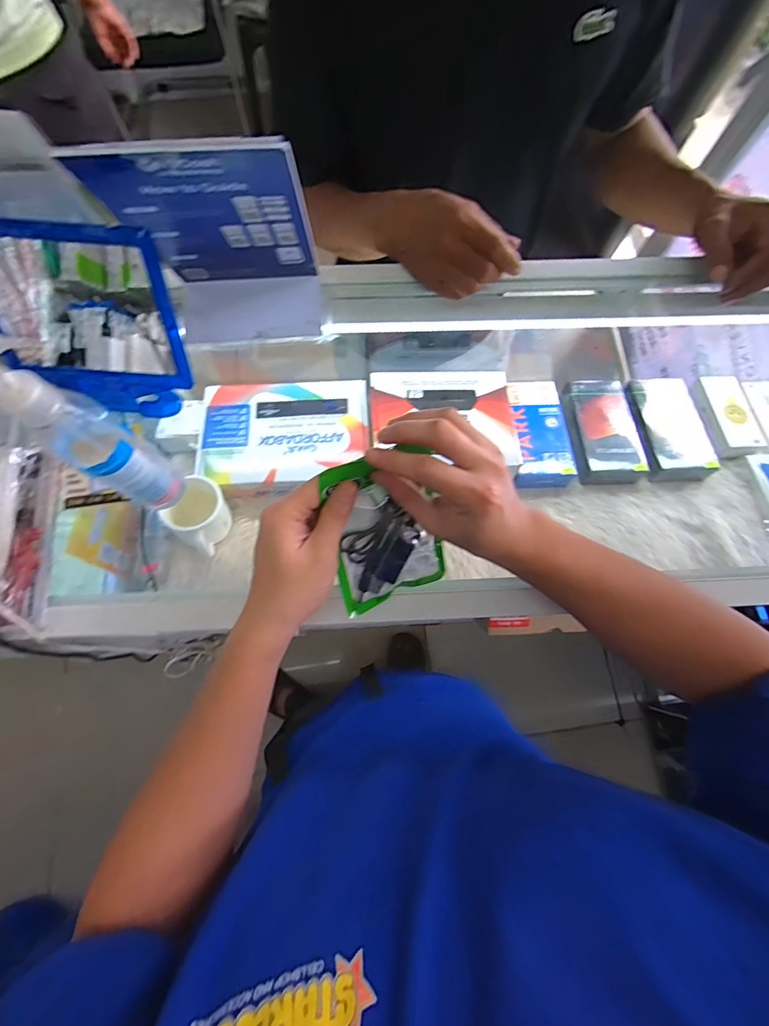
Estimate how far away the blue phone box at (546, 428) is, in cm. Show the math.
Edges: (537, 380), (548, 487)
Actual span ≈ 17.6 cm
Apparent span = sqrt((548 - 537)^2 + (487 - 380)^2) = 108 px
Focal length ≈ 420 px
Distance = focal length * actual span / apparent span = 420 * 17.6 / 108 = 68.4 cm
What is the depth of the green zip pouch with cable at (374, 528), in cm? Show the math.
Edges: (340, 465), (387, 600)
Actual span ≈ 11.9 cm
Apparent span = sqrt((387 - 340)^2 + (600 - 465)^2) = 143 px
Distance = focal length * actual span / apparent span = 420 * 11.9 / 143 = 35.0 cm
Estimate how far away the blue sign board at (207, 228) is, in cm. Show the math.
Edges: (56, 156), (294, 158)
Actual span ≈ 21.9 cm
Apparent span = sqrt((294 - 56)^2 + (158 - 156)^2) = 238 px
Distance = focal length * actual span / apparent span = 420 * 21.9 / 238 = 38.6 cm
